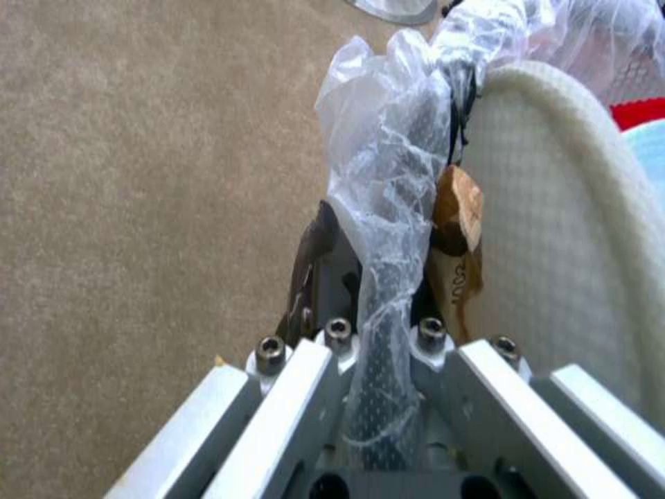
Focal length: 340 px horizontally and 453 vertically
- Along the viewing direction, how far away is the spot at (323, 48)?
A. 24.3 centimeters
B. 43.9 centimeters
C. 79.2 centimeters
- C
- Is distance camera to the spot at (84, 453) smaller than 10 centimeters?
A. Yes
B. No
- B
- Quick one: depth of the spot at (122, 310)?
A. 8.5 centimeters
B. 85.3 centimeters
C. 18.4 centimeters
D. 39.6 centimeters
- D
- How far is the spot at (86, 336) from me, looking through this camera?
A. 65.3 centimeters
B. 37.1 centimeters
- B
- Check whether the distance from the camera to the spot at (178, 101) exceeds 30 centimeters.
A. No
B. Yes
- B
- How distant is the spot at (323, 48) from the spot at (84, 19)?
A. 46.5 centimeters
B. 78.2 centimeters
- A
